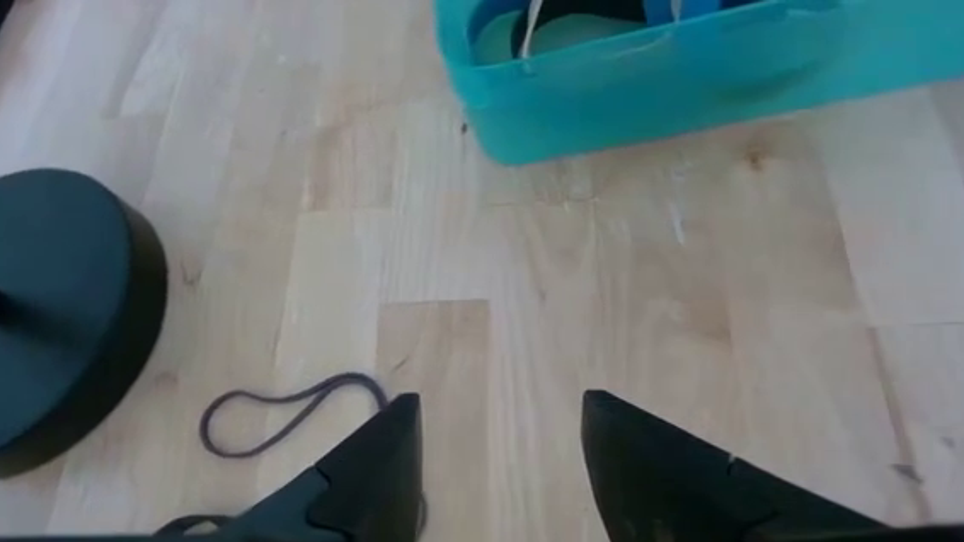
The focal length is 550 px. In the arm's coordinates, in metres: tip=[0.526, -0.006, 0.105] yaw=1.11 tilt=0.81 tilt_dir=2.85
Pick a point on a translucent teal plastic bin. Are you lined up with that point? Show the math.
Translucent teal plastic bin: pixel (777, 57)
Going straight down, the gripper lands at: (524, 487)
Offset right in the picture ~ 0.109 m
Offset up in the picture ~ 0.151 m
Picture right, in the arm's axes = (cos(yaw), sin(yaw)) = (cos(1.11), sin(1.11)) = (0.445, 0.896)
Picture up, in the arm's axes = (-sin(yaw), cos(yaw)) = (-0.896, 0.445)
Move = offset right * picture right + offset up * picture up = 0.109 * (0.445, 0.896) + 0.151 * (-0.896, 0.445) = (-0.087, 0.165) m
New position = tip + move = (0.526, -0.006) + (-0.087, 0.165) = (0.439, 0.159) m
Distance to move = sqrt((-0.087)**2 + 0.165**2) = 0.187 m
Lined up (within 0.02 m)? 0.187 >= 0.02, so no
